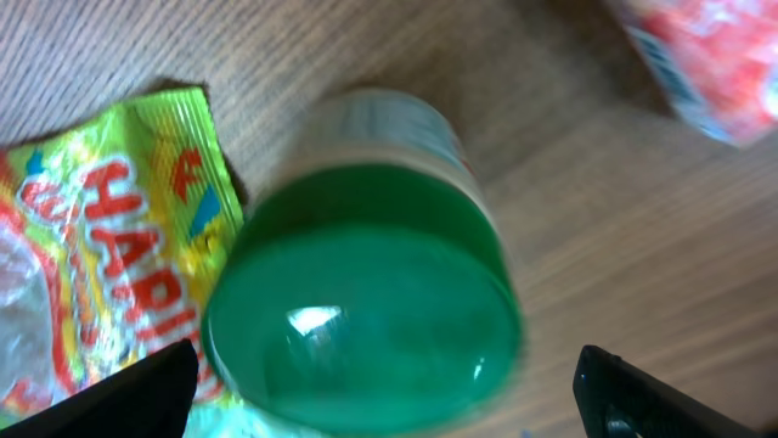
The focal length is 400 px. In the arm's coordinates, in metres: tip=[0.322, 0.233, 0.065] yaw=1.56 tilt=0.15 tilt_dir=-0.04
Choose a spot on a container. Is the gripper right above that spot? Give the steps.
Container: pixel (362, 321)
Where the gripper would land: (384, 362)
Offset right in the image: about -0.004 m
Offset up in the image: about 0.024 m
Image right, in the arm's axes = (cos(yaw), sin(yaw)) = (cos(1.56), sin(1.56)) = (0.011, 1.000)
Image up, in the arm's axes = (-sin(yaw), cos(yaw)) = (-1.000, 0.011)
Move = offset right * image right + offset up * image up = -0.004 * (0.011, 1.000) + 0.024 * (-1.000, 0.011) = (-0.024, -0.004) m
Target = tip + move = (0.322, 0.233) + (-0.024, -0.004) = (0.298, 0.229) m
Length of the move = sqrt((-0.024)^2 + (-0.004)^2) = 0.024 m
Lined up (within 0.02 m)? 0.024 >= 0.02, so no
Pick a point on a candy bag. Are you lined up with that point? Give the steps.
Candy bag: pixel (123, 218)
Where the gripper would land: (384, 362)
Offset right in the image: about -0.089 m
Offset up in the image: about 0.008 m
Image right, in the arm's axes = (cos(yaw), sin(yaw)) = (cos(1.56), sin(1.56)) = (0.011, 1.000)
Image up, in the arm's axes = (-sin(yaw), cos(yaw)) = (-1.000, 0.011)
Move = offset right * image right + offset up * image up = -0.089 * (0.011, 1.000) + 0.008 * (-1.000, 0.011) = (-0.009, -0.089) m
Target = tip + move = (0.322, 0.233) + (-0.009, -0.089) = (0.313, 0.144) m
Length of the move = sqrt((-0.009)^2 + (-0.089)^2) = 0.089 m
Lined up (within 0.02 m)? 0.089 >= 0.02, so no
